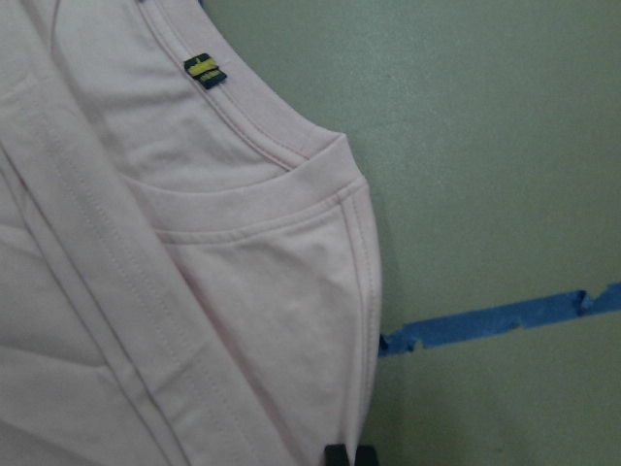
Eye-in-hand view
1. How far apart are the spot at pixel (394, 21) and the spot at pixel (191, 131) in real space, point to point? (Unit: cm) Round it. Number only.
10
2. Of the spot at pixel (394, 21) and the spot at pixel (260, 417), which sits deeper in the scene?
spot at pixel (394, 21)
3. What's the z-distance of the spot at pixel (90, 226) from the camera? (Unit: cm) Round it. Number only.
17
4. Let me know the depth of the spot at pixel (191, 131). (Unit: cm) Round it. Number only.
18
